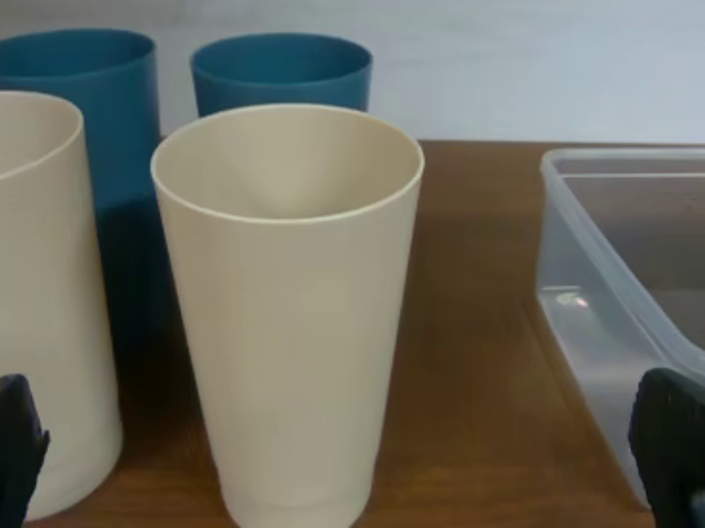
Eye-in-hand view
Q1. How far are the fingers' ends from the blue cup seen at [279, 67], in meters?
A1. 0.270 meters

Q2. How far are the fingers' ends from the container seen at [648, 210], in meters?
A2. 0.353 meters

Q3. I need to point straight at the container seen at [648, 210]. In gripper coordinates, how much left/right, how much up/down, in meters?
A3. 0.193 meters right, then 0.113 meters down

